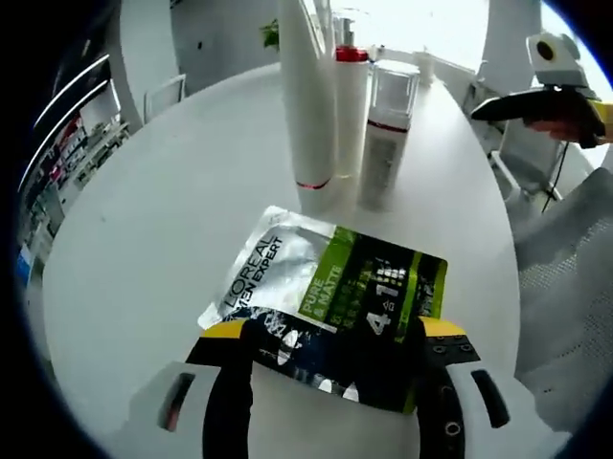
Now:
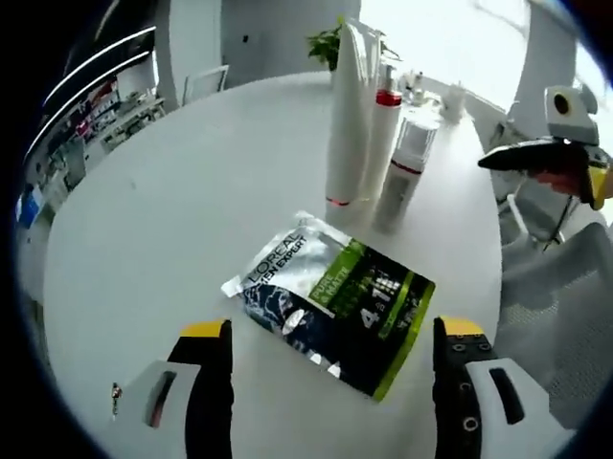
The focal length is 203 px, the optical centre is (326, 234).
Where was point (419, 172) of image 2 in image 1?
[404, 130]
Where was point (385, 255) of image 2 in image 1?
[381, 239]
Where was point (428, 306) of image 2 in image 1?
[443, 291]
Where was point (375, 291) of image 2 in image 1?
[379, 287]
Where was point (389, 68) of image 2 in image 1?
[346, 21]
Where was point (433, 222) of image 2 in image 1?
[427, 190]
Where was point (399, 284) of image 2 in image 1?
[406, 271]
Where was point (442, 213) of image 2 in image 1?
[434, 179]
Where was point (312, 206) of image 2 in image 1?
[284, 199]
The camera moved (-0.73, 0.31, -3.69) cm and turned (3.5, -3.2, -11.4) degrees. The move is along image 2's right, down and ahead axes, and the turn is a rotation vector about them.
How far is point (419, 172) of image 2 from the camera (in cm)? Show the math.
Match in image 1: (404, 130)
Lens distortion: too large to triangulate
Depth by eye ≈ 14.8 cm
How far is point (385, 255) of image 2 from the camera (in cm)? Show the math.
Match in image 1: (381, 239)
Lens distortion: small
With the camera's turn undone = (381, 239) rotated by (-3.5, 3.2, 11.4) degrees = (390, 264)
Shift in y = 264 − 255 = 9 px, too small to triangulate
Depth by eye ≈ 18.8 cm
